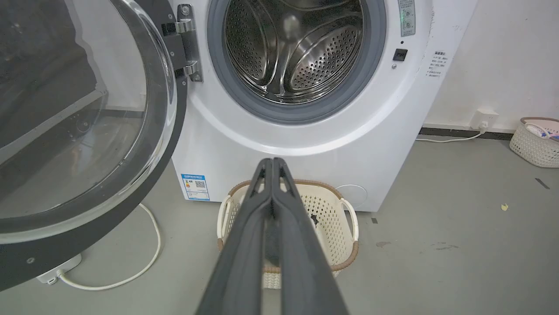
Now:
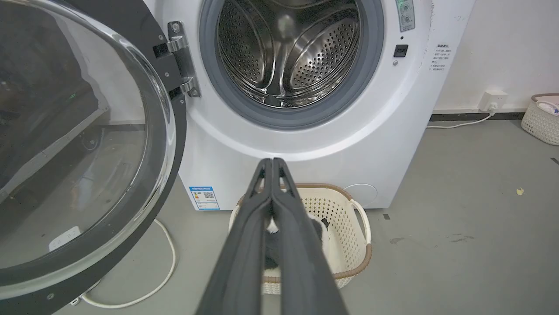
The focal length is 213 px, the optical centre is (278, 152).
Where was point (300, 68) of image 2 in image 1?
[301, 69]
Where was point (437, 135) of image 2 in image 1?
[428, 148]
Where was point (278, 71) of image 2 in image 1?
[280, 69]
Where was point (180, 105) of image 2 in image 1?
[182, 87]
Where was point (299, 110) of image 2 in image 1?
[298, 107]
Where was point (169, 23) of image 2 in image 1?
[179, 5]
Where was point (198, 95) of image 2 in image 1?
[200, 80]
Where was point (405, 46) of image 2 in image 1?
[404, 51]
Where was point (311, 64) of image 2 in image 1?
[312, 66]
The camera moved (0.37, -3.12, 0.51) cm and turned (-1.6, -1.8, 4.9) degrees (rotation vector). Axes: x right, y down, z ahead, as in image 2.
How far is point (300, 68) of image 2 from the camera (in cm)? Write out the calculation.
In image 1: (301, 69)
Lens distortion: small
Without the rotation = (301, 69) rotated by (1.6, 1.8, -4.9) degrees = (301, 60)
Disparity in y = 60 − 68 = -8 px, too small to triangulate
Depth by eye ≈ 74.8 cm
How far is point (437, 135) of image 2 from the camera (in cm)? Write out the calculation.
In image 1: (428, 148)
Lens distortion: small
Without the rotation = (428, 148) rotated by (1.6, 1.8, -4.9) degrees = (437, 128)
Disparity in y = 128 − 135 = -7 px, too small to triangulate
Depth by eye ≈ 96.6 cm
